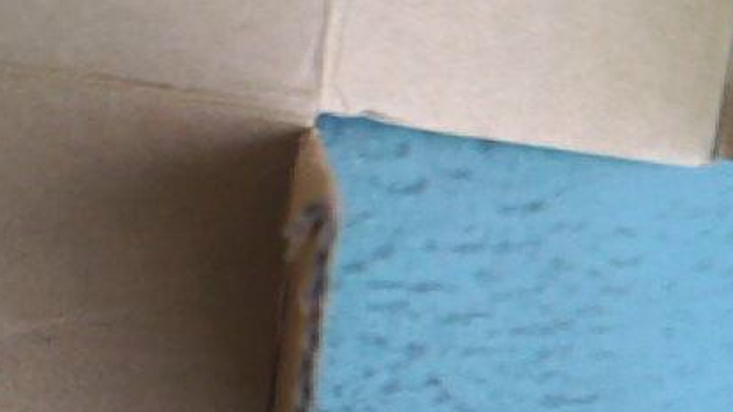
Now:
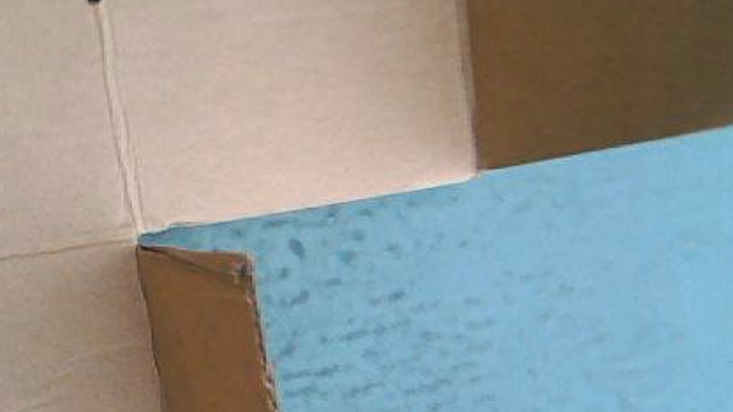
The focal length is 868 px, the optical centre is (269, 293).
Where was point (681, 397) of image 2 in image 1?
out of view
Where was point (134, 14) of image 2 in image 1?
out of view
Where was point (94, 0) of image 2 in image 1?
out of view
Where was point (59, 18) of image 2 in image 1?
out of view
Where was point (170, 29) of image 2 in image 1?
out of view
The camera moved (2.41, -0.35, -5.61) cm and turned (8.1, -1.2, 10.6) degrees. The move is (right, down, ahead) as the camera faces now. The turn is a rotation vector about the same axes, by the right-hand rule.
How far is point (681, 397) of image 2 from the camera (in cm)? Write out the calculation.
In image 1: out of view, so can't triangulate
Depth: about 28.1 cm
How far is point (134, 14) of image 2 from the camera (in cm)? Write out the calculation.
In image 1: out of view, so can't triangulate
Depth: about 22.8 cm
